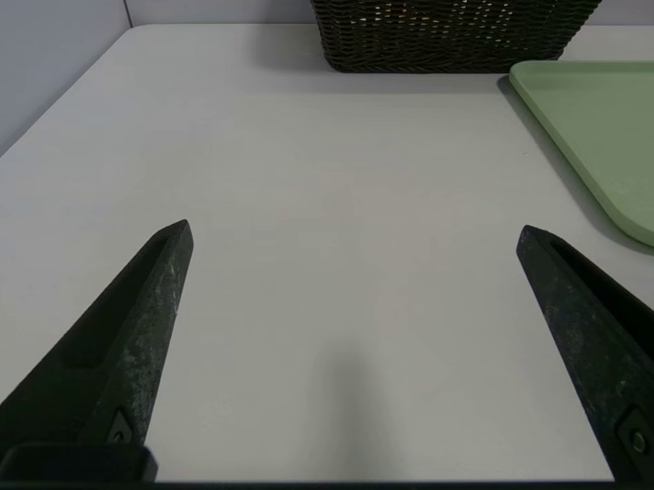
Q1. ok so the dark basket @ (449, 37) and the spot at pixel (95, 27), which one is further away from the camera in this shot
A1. the spot at pixel (95, 27)

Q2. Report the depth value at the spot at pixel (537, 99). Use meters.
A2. approximately 0.399 meters

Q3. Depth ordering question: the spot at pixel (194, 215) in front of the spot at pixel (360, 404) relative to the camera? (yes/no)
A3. no

